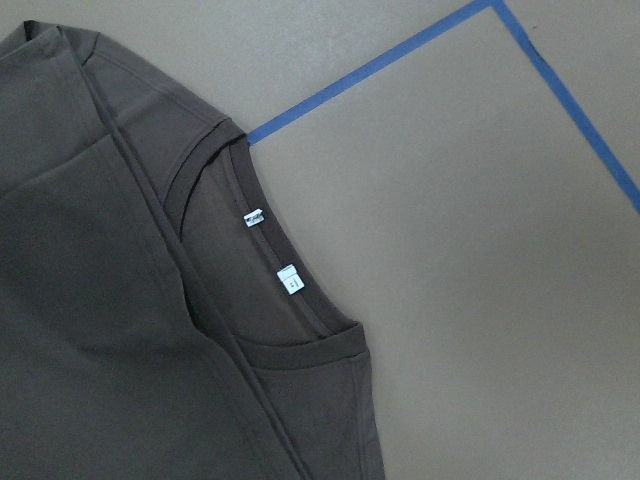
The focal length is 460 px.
| depth reading for point 464,246 | 32.8 cm |
| point 60,265 distance to camera | 35.7 cm |
| point 442,59 z distance from camera | 34.7 cm |
| range point 442,59 to point 579,35 | 10.0 cm |
| point 192,241 distance to camera | 34.8 cm |
| range to point 472,188 | 33.2 cm |
| point 472,188 ↔ point 606,123 distance | 10.5 cm |
